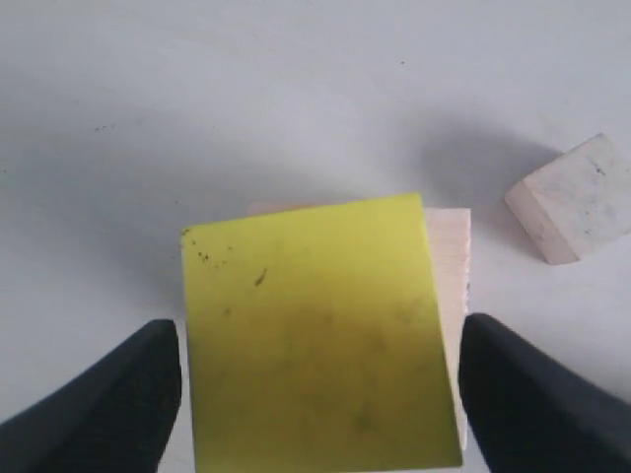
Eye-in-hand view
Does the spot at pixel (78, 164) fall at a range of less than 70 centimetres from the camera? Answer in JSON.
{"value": true}
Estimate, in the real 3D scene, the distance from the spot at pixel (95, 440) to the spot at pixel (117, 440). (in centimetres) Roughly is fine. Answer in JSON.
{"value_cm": 1}
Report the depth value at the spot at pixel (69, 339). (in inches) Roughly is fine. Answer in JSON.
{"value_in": 11}
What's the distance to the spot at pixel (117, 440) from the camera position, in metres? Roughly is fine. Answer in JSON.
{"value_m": 0.09}
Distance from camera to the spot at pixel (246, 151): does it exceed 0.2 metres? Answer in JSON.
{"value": true}
